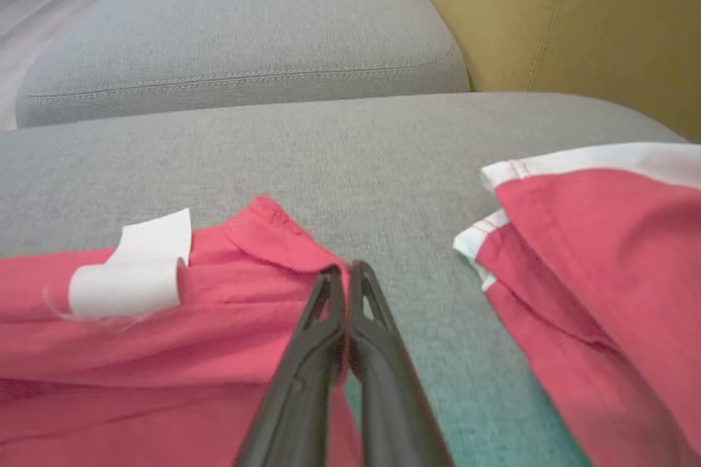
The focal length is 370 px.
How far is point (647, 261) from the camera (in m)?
0.120
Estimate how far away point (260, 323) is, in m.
0.114
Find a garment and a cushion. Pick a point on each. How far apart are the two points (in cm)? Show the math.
Garment: at (644, 252), depth ≈ 12.3 cm
Cushion: at (232, 25), depth ≈ 42.0 cm
Difference across the image ≈ 34.4 cm
Depth difference = 42.0 − 12.3 = 29.7 cm
Straight-line distance = √(difference across the image² + depth difference²) = √(34.4² + 29.7²) = 45.4 cm
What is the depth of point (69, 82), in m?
0.391
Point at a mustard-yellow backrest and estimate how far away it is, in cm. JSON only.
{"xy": [644, 26], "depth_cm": 32.3}
